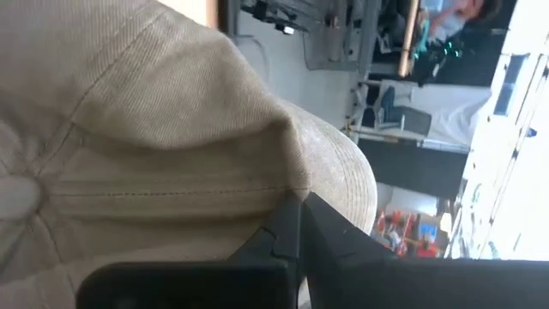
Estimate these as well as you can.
What's the depth of the spot at (46, 269) in this frame?
Answer: ~5.2 in
So how far away from us is the spot at (134, 192) in this picture?
Answer: ~5.0 in
Do you think the spot at (389, 137) or the tan cap near (155, 120) is closer to the camera?
Answer: The tan cap near (155, 120)
Say how much deeper the spot at (525, 209) sits than the spot at (59, 271).
Answer: ~100.8 in
closest to cam between the spot at (139, 184) and the spot at (454, 173)?
Answer: The spot at (139, 184)
Any idea how far the tan cap near (155, 120) is from the spot at (134, 192)?
Answer: ~1.4 in
